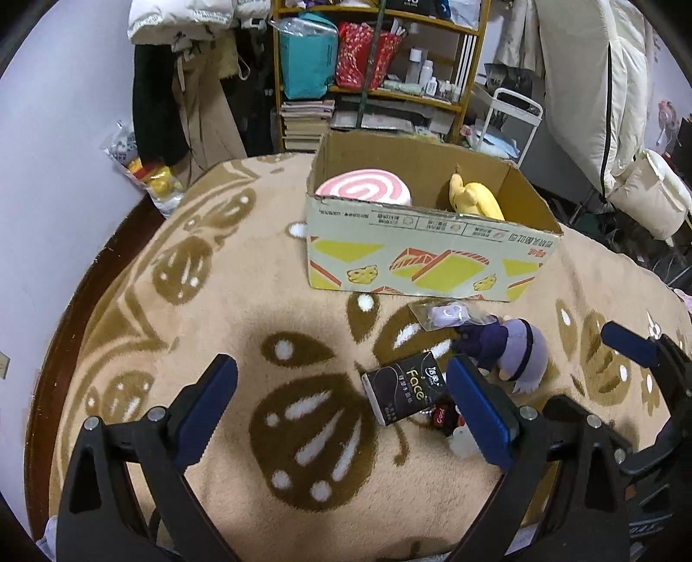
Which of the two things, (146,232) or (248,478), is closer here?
(248,478)

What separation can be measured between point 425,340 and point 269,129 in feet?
3.31

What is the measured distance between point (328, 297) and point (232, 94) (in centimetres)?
96.0

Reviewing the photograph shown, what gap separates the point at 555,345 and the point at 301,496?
0.32 meters

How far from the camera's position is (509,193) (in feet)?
0.92

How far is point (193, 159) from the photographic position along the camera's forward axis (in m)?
0.81

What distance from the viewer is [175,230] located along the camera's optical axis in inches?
13.31

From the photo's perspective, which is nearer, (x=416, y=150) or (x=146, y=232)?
(x=416, y=150)

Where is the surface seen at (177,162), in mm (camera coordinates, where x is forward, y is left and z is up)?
(747, 590, 428)

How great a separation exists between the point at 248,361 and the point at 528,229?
26.7 centimetres

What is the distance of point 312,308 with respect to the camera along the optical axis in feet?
0.83

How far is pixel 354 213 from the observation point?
0.18 metres

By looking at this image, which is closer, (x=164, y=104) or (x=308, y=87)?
(x=164, y=104)

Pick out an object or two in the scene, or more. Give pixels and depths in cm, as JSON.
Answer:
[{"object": "yellow plush", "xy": [475, 199], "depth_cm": 26.2}, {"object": "pink-and-white swirl roll cushion", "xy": [365, 187], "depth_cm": 20.2}]

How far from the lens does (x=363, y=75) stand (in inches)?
27.38

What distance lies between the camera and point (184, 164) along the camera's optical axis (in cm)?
79.0

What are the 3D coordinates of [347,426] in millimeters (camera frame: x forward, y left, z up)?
(197, -4, -119)

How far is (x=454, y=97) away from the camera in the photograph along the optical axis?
0.75 meters
